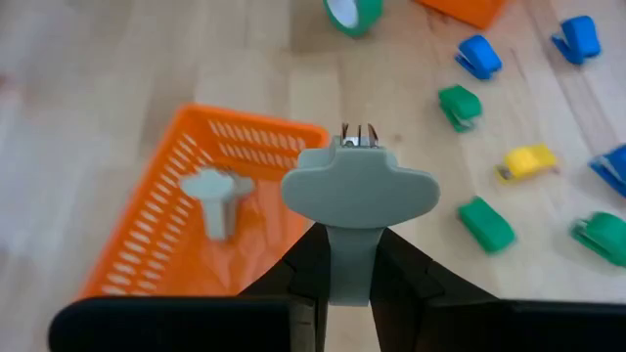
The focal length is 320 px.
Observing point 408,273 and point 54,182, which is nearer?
point 408,273

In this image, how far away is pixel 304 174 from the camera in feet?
0.25

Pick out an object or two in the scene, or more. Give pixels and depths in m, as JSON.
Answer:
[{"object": "grey staple remover", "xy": [359, 191], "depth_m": 0.078}]

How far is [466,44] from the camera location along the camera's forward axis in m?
0.28

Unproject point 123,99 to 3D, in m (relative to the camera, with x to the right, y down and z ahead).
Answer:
(-0.193, -0.080, 0.315)

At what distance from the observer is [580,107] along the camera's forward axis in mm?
264

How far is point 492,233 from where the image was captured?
21.2 centimetres

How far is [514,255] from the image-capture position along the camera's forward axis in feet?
0.72

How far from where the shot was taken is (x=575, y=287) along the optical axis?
20.9 cm

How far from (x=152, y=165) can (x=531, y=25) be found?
36.0 cm

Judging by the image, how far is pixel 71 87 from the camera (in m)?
0.33

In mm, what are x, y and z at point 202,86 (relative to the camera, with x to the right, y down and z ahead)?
(-111, -91, 311)

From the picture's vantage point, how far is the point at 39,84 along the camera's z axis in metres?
0.34

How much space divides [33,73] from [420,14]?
1.376 feet

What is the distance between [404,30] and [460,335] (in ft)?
1.07

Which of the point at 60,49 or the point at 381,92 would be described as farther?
the point at 60,49

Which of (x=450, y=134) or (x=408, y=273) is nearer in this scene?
(x=408, y=273)

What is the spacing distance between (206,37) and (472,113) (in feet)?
0.91
